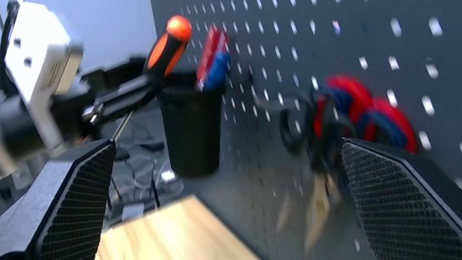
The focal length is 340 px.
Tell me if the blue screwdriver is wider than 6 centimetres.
no
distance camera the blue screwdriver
roughly 35.6 centimetres
